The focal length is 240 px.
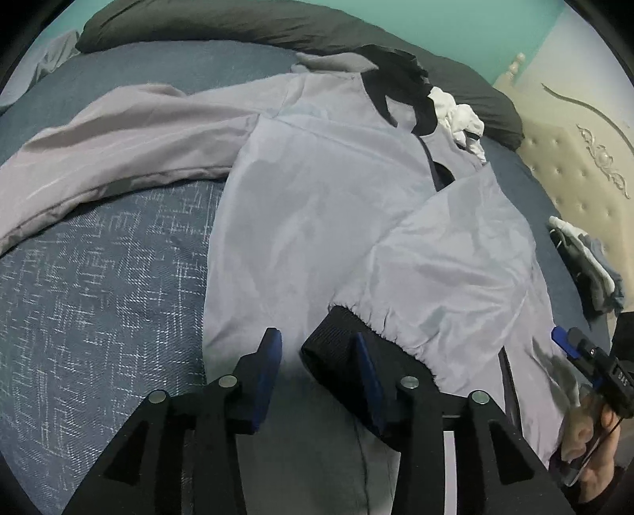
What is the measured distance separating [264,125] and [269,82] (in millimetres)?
157

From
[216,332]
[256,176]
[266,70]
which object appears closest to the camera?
[216,332]

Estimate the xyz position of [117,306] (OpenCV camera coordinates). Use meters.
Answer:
(-0.111, 0.019, 0.104)

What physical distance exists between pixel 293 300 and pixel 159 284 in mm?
79

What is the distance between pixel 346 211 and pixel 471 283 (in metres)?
0.128

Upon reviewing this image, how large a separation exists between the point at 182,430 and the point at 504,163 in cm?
99.3

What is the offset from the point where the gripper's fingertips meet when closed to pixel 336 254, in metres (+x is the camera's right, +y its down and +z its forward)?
(0.014, -0.046, 0.033)

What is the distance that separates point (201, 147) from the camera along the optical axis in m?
0.145

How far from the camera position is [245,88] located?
0.229 metres

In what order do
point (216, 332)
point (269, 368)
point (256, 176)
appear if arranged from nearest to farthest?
point (269, 368) < point (216, 332) < point (256, 176)

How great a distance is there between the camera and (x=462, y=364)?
14.7 centimetres

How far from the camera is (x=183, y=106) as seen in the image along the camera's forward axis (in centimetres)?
15.2

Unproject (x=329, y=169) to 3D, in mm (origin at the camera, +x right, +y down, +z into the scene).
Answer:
(11, -86, 192)

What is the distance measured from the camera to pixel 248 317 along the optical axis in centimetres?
12.4

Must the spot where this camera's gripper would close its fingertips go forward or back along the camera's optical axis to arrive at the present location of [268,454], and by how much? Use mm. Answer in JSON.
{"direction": "back", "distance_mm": 36}

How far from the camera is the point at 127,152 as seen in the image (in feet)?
0.379

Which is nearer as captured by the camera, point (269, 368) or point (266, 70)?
point (269, 368)

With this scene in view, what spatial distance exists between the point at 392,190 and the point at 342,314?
14.7 cm

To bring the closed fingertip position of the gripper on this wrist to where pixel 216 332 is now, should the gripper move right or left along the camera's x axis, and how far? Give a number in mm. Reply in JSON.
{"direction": "left", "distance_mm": 50}

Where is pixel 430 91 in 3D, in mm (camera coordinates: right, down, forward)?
(262, -412, 403)

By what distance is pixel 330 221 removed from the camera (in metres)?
0.173

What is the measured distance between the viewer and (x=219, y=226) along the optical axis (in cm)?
12.6

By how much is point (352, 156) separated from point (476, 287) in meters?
0.168

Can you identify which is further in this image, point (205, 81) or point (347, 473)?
point (205, 81)

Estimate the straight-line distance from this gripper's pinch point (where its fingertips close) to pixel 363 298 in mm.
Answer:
40

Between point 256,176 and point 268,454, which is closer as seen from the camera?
point 268,454

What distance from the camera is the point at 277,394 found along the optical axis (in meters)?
0.112
